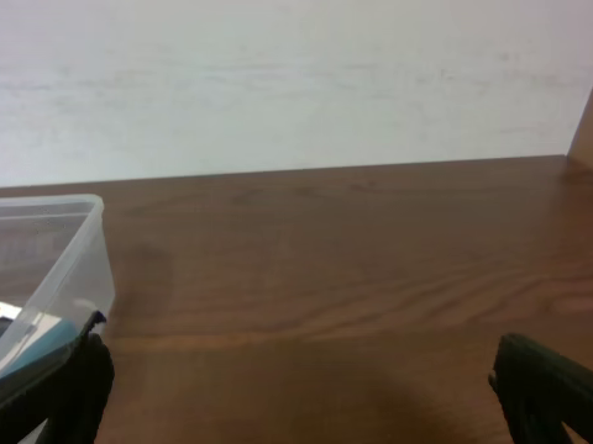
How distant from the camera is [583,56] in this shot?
1.927 ft

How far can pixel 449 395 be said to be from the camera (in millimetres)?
281

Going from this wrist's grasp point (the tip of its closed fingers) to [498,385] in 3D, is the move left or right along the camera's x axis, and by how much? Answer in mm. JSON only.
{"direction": "right", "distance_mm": 48}

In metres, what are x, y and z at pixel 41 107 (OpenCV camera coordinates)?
(-0.341, -0.153, 0.532)

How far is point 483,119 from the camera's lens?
2.035 feet

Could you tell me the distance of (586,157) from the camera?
0.634m

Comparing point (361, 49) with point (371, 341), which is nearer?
point (371, 341)

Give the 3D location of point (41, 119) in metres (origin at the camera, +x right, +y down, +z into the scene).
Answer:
(-0.346, -0.140, 0.540)

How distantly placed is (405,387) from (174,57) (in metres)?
0.472

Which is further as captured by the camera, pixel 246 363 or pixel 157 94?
pixel 157 94

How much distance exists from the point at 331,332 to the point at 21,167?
515 millimetres

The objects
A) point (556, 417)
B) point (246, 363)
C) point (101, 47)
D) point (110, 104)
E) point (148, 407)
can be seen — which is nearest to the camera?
point (556, 417)

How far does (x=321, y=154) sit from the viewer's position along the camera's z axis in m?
0.620

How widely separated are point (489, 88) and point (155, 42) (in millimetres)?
480

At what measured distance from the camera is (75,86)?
0.525 metres

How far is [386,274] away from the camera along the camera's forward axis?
1.314 feet

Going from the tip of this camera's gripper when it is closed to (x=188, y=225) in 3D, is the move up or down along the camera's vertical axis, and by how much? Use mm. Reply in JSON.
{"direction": "up", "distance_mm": 31}

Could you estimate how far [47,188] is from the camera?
581mm

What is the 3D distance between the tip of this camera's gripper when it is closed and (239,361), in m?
0.230

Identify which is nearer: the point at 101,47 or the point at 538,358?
the point at 538,358

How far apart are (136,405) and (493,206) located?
1.521 ft

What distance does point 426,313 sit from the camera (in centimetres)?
35.1

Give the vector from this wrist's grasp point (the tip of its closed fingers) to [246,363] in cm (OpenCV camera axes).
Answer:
(-3.9, 7.4, 21.2)

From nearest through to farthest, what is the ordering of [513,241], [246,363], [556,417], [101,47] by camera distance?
1. [556,417]
2. [246,363]
3. [513,241]
4. [101,47]

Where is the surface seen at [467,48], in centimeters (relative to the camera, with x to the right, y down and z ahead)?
(24.2, -24.6, 56.2)

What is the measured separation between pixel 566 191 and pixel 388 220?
0.904 feet

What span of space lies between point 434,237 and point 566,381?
400 mm
